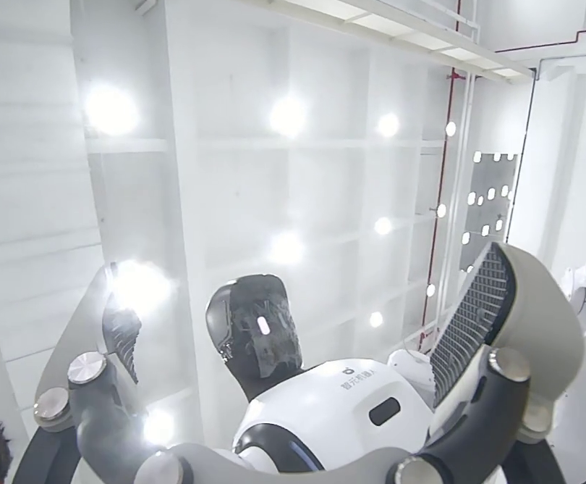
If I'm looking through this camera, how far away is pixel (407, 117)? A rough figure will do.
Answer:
roughly 520 centimeters
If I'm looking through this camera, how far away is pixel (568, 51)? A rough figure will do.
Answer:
roughly 450 centimeters
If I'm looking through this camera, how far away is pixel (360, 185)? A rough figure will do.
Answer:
roughly 491 centimeters
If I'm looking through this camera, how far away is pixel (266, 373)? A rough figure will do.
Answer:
roughly 74 centimeters
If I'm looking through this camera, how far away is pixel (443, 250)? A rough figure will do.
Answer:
roughly 623 centimeters
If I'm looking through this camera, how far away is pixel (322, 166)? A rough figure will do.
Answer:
roughly 448 centimeters
